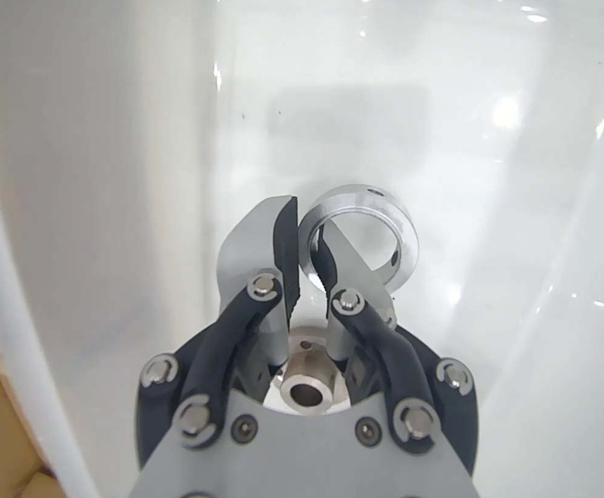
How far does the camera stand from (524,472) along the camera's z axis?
191mm

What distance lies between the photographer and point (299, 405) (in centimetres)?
16.7

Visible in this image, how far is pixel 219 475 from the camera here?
5.6 centimetres

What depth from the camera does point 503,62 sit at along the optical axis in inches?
4.14

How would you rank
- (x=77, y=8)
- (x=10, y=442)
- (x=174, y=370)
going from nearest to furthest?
(x=174, y=370), (x=77, y=8), (x=10, y=442)

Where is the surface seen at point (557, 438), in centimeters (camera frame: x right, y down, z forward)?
(16.0, 11.9, 17.4)

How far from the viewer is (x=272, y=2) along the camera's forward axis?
0.111 meters

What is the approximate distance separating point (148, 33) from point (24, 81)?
0.086m

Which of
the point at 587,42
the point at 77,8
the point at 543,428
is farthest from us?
the point at 543,428

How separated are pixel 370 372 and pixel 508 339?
0.391 ft

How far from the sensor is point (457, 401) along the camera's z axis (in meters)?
0.069

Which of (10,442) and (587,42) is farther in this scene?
(10,442)

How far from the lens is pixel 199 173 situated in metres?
0.147

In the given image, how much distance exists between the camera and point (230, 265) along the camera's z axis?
9.9cm

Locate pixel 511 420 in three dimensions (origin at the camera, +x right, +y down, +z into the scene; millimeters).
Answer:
(127, 105, 175)

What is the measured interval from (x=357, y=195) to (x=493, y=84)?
0.233ft

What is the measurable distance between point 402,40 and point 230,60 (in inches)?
2.90

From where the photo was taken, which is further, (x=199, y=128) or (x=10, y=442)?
(x=10, y=442)

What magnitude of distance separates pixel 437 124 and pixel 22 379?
16.8 cm

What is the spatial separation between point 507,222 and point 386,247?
0.183 feet

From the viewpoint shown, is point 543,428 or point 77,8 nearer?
point 77,8

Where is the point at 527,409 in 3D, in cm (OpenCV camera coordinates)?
(13.4, 9.6, 17.0)

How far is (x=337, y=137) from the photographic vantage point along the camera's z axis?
0.420 ft
